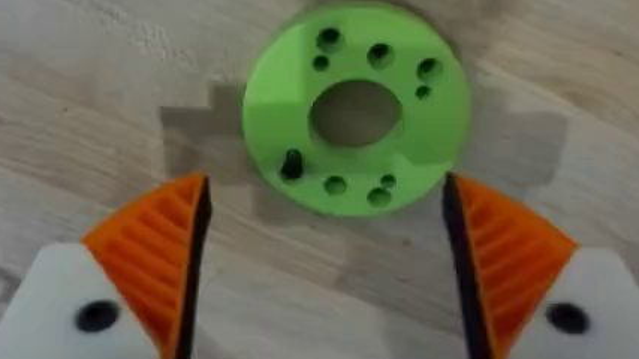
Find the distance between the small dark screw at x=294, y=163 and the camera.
21.9 cm
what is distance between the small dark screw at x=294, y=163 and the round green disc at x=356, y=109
3.5 cm
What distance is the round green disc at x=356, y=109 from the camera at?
22.8 cm
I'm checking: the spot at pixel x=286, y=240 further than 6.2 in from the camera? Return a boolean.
True
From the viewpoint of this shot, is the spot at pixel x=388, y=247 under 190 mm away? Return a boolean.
False
